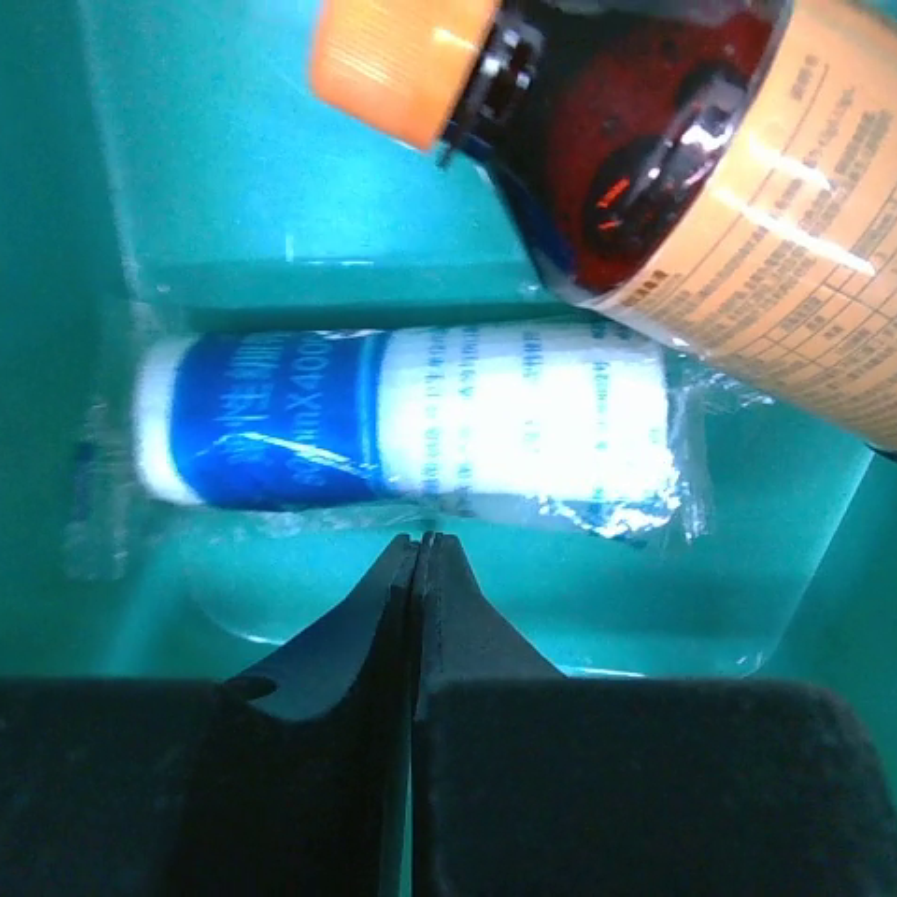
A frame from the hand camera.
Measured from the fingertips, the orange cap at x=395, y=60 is 0.09 meters away.
